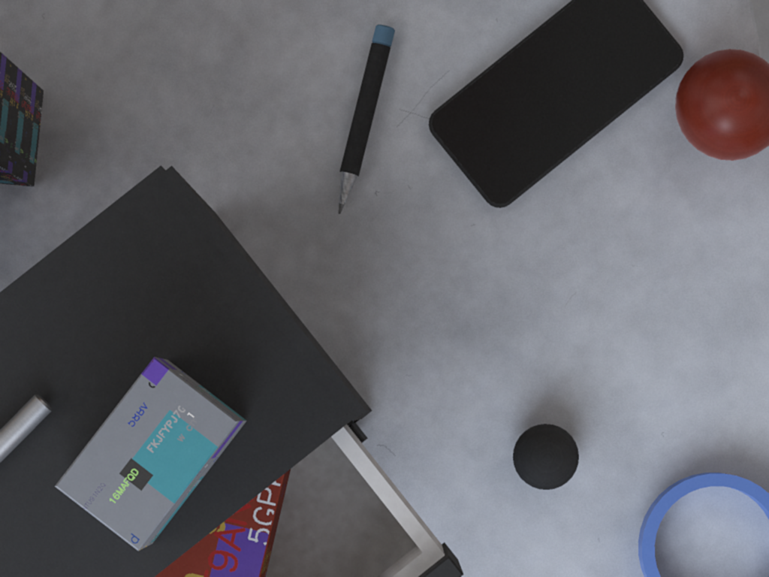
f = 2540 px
<question>Depth check: which is nearer the camera, the spot at [248, 300] or the ball seen at [725, 104]?</question>
<answer>The spot at [248, 300]</answer>
<question>What is the direct line distance between the box seen at [150, 453] and the ball seen at [725, 104]?</question>
<answer>0.47 m</answer>
<question>Which is farther away in this picture, the spot at [476, 45] or the box seen at [150, 453]?</question>
<answer>The spot at [476, 45]</answer>
